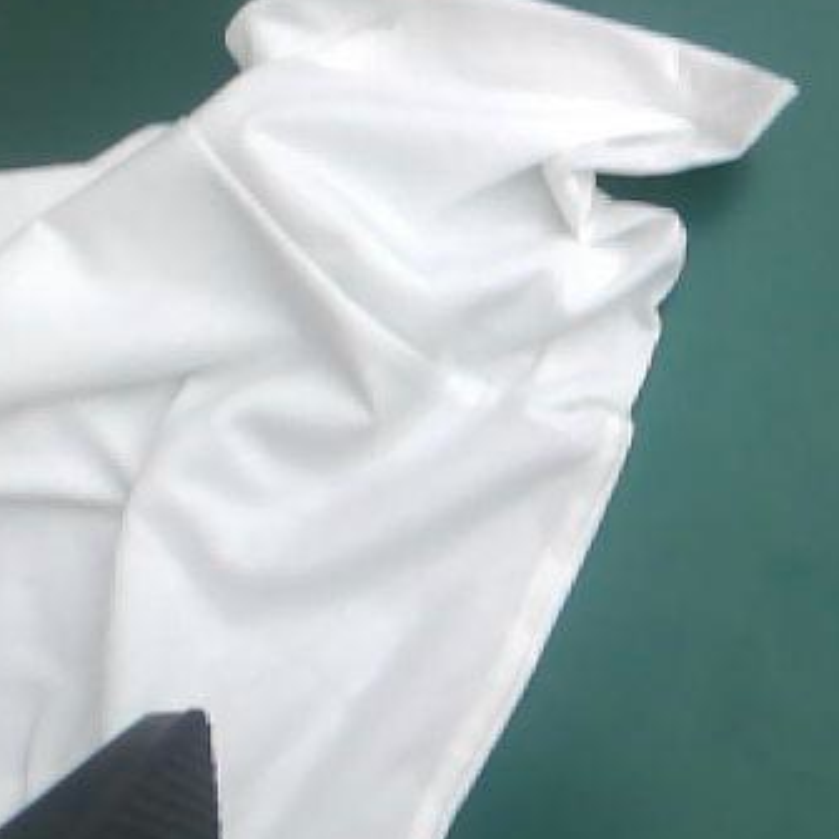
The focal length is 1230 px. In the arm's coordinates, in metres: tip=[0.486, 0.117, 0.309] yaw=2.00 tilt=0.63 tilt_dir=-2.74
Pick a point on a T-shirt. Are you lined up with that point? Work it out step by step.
T-shirt: at (231, 432)
Going straight down, the gripper lands at: (512, 807)
Gap right in the picture ~ -0.079 m
Gap up in the picture ~ 0.098 m
Picture right, in the arm's axes = (cos(yaw), sin(yaw)) = (cos(2.00), sin(2.00)) = (-0.416, 0.909)
Picture up, in the arm's axes = (-sin(yaw), cos(yaw)) = (-0.909, -0.416)
Move = gap right * picture right + gap up * picture up = -0.079 * (-0.416, 0.909) + 0.098 * (-0.909, -0.416) = (-0.056, -0.113) m
Target = tip + move = (0.486, 0.117) + (-0.056, -0.113) = (0.430, 0.004) m
Distance to move = sqrt((-0.056)**2 + (-0.113)**2) = 0.126 m
Lined up (within 0.02 m)? 0.126 >= 0.02, so no
